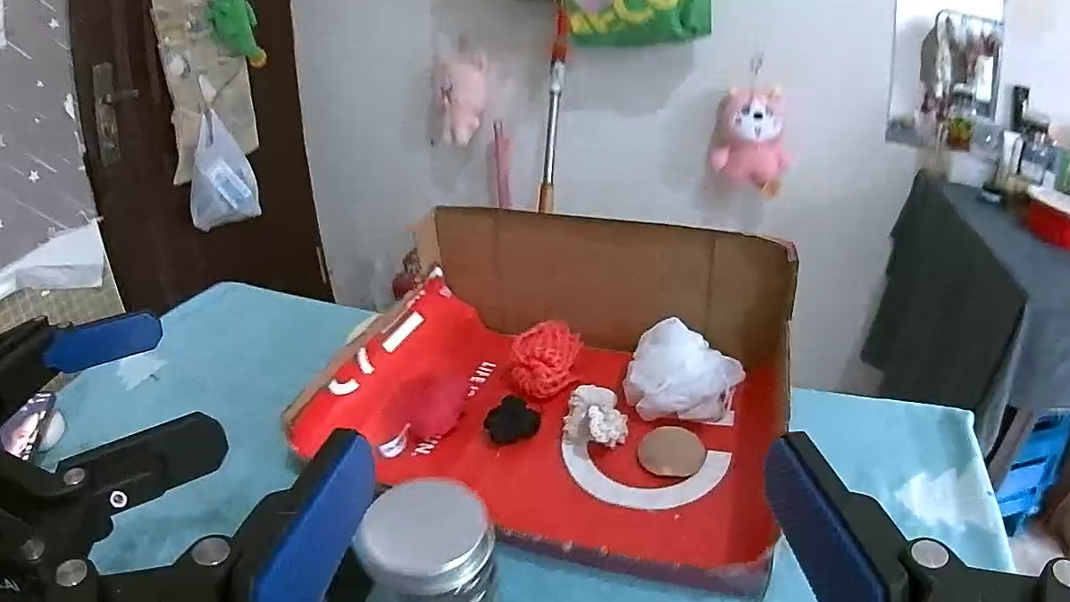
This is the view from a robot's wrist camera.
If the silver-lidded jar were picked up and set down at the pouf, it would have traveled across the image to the right.
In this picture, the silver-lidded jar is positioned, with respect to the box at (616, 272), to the left.
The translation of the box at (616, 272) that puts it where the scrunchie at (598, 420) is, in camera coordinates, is 0.9 inches left, 4.4 inches down and 4.5 inches back.
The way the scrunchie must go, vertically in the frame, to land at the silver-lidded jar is down.
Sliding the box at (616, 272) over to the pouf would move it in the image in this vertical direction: down.
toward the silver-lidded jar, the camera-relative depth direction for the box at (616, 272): closer
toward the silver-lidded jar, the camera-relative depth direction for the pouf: closer
